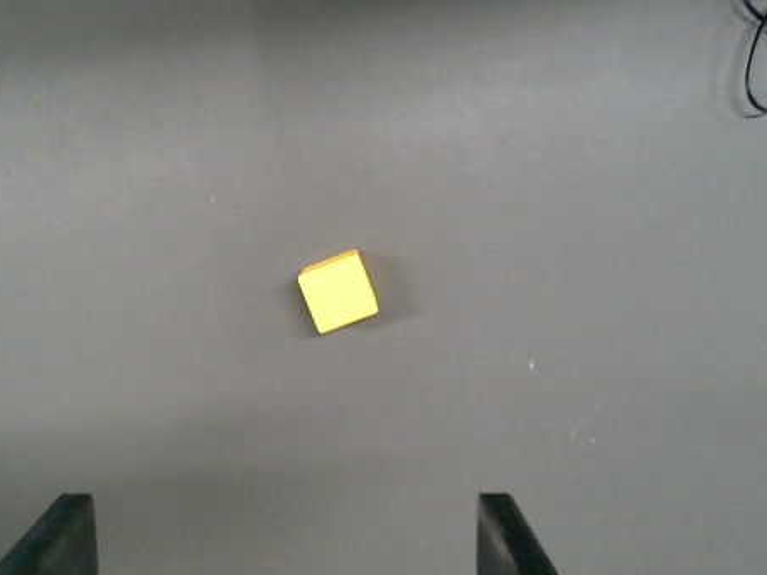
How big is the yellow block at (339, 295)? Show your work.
Actual size ≈ 5.3 cm
Endpoints: (325, 259), (350, 322)
Apparent size = √((350 − 325)² + (322 − 259)²) = 68 px
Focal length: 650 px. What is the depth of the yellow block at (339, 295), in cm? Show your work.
Distance from the camera = focal length × actual size ÷ apparent size = 650 × 5.3 ÷ 68 = 50.7 cm
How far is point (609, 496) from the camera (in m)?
0.578
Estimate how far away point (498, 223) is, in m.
0.554
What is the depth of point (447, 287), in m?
0.563
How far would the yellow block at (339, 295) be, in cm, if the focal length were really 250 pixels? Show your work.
Distance from the camera = focal length × actual size ÷ apparent size = 250 × 5.3 ÷ 68 = 19.5 cm
